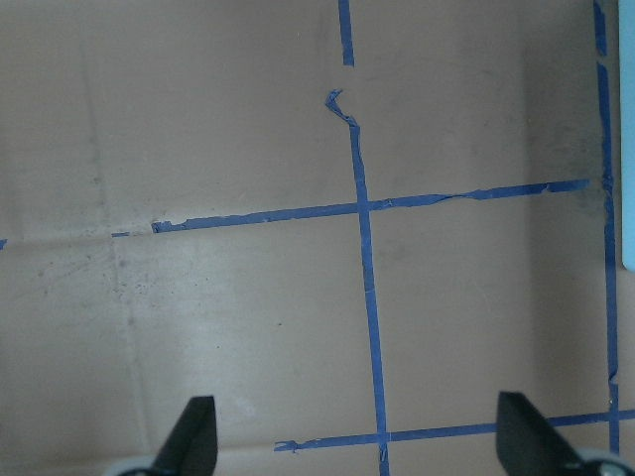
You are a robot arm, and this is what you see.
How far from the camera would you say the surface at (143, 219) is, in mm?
Around 457 mm
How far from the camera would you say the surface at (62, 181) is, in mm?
Around 455 mm
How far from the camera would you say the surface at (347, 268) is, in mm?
Around 460 mm
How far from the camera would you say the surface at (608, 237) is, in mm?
Around 452 mm
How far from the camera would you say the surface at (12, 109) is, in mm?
Around 448 mm
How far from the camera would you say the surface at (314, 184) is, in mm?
Around 451 mm
